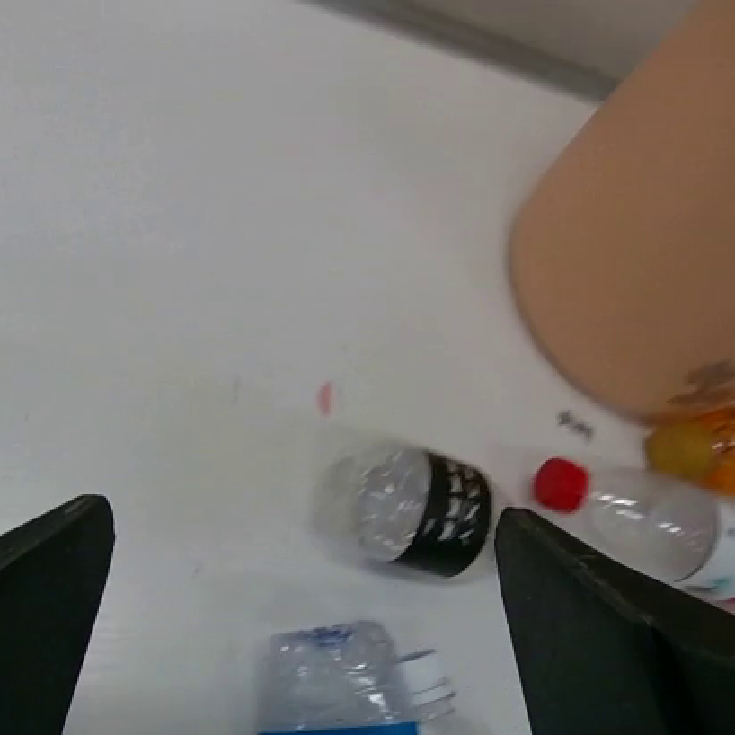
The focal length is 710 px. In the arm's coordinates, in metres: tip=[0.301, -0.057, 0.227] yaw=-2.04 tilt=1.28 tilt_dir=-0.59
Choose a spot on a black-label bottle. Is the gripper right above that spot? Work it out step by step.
Black-label bottle: pixel (417, 509)
Spot straight below the gripper: (152, 622)
Offset right in the image ~ 0.115 m
Offset up in the image ~ 0.055 m
Image right, in the arm's axes = (cos(yaw), sin(yaw)) = (cos(-2.04), sin(-2.04)) = (-0.452, -0.892)
Image up, in the arm's axes = (-sin(yaw), cos(yaw)) = (0.892, -0.452)
Move = offset right * image right + offset up * image up = 0.115 * (-0.452, -0.892) + 0.055 * (0.892, -0.452) = (-0.003, -0.127) m
New position = tip + move = (0.301, -0.057) + (-0.003, -0.127) = (0.298, -0.184) m
Length of the move = sqrt((-0.003)**2 + (-0.127)**2) = 0.127 m
Lined up (within 0.02 m)? 0.127 >= 0.02, so no
